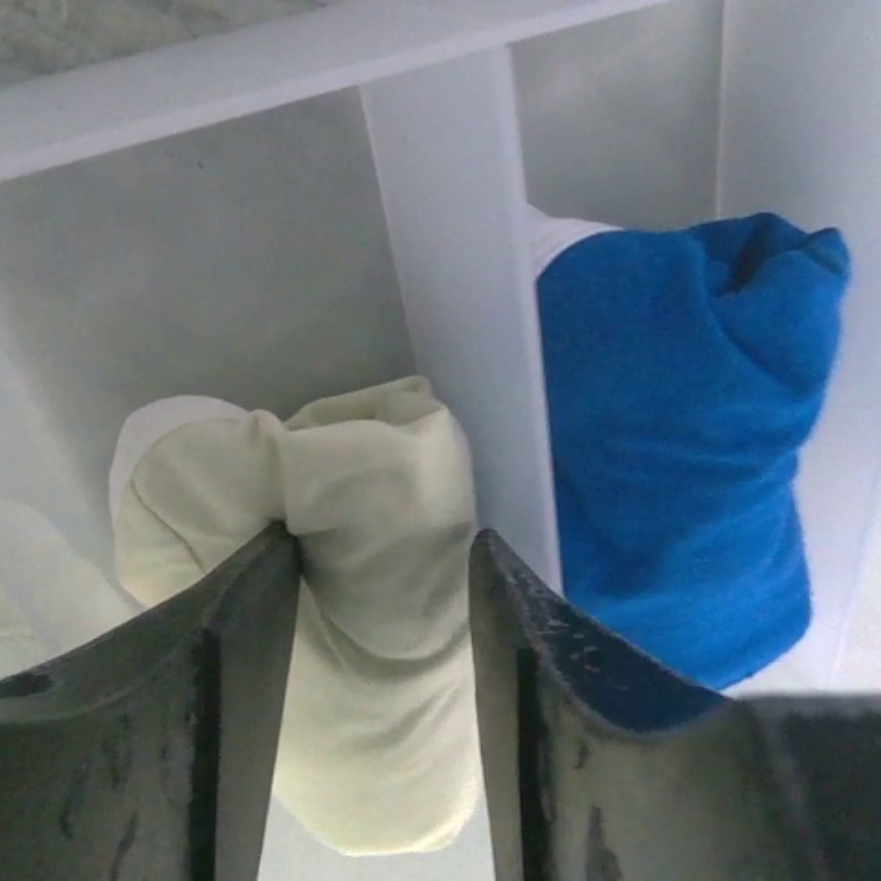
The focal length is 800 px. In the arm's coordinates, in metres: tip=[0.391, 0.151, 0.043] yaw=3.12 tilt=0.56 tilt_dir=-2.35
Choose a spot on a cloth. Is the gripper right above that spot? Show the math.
Cloth: pixel (353, 468)
Spot straight below the gripper: (380, 538)
Gap right in the image: about -0.010 m
Gap up in the image: about 0.024 m
Image right, in the arm's axes = (cos(yaw), sin(yaw)) = (cos(3.12), sin(3.12)) = (-1.000, 0.022)
Image up, in the arm's axes = (-sin(yaw), cos(yaw)) = (-0.022, -1.000)
Move = gap right * image right + gap up * image up = -0.010 * (-1.000, 0.022) + 0.024 * (-0.022, -1.000) = (0.009, -0.024) m
Target = tip + move = (0.391, 0.151) + (0.009, -0.024) = (0.400, 0.127) m
Distance to move = sqrt(0.009^2 + (-0.024)^2) = 0.026 m
Lined up (within 0.02 m)? 0.026 >= 0.02, so no
